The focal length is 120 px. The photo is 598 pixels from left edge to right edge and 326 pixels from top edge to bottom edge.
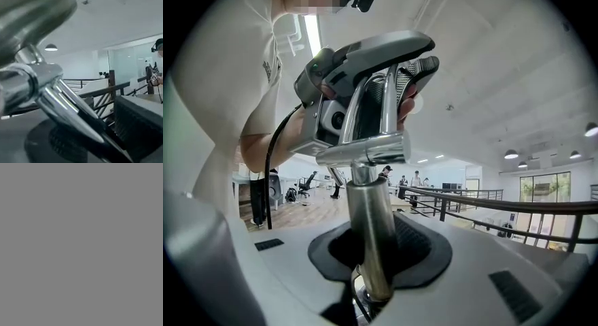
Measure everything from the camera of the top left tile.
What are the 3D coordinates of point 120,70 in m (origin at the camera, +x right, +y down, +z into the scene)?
(1.959, -0.517, 5.861)

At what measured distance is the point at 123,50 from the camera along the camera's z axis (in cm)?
551.8

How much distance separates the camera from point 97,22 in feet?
14.069

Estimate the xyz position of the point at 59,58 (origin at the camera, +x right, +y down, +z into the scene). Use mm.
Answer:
(-1228, -1250, 6637)

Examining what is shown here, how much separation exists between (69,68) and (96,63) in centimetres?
163.4

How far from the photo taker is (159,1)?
8.229 feet

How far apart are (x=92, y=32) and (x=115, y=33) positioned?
1.078m

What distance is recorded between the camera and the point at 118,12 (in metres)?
3.586

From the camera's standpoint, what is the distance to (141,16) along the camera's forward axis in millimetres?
3059

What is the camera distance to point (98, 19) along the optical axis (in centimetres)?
421.6

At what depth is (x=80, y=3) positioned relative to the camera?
3.541 meters

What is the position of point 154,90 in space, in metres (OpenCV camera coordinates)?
(2.088, 0.380, 3.237)

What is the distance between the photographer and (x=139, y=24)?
321.5 centimetres

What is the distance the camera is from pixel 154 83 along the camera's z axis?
5.179ft
